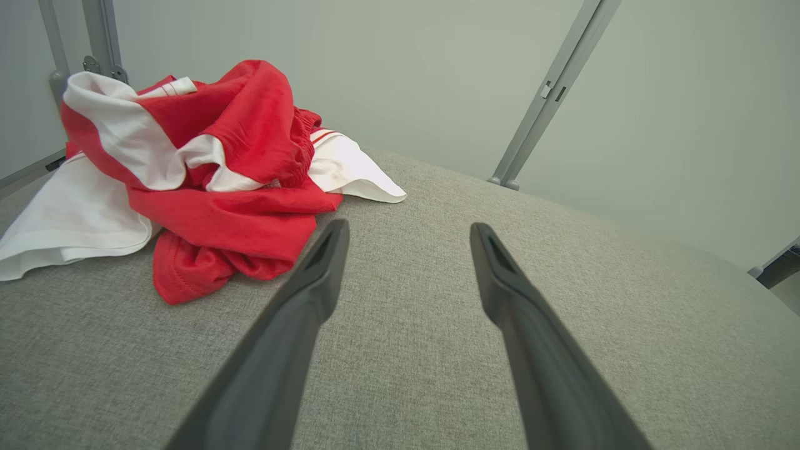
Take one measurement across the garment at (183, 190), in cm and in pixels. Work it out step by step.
Actual size ≈ 16.9 cm
Edge pixels: (125, 249), (288, 86)
Size in pixels = √((288 - 125)² + (249 - 86)²) = 231 px
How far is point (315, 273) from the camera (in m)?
0.080
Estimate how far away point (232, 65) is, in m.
0.661
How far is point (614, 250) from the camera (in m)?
0.394
